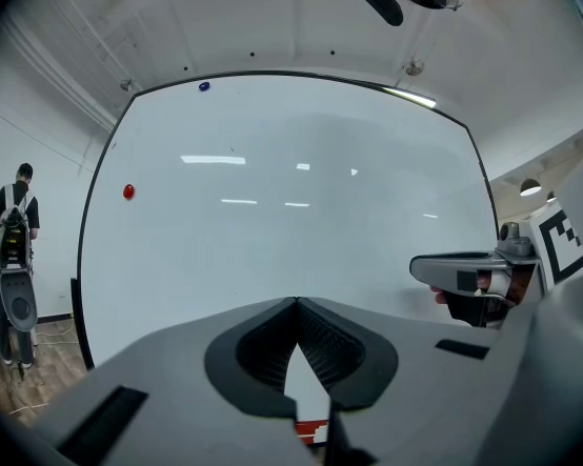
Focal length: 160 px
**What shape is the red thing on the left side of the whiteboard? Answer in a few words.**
Round or oval

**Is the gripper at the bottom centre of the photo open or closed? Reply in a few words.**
Closed at the tips

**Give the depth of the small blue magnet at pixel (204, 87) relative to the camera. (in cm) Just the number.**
27.4

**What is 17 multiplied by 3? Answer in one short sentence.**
17 multiplied by 3 is 51.

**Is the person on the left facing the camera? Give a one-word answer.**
No

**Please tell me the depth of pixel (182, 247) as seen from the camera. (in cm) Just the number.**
23.7

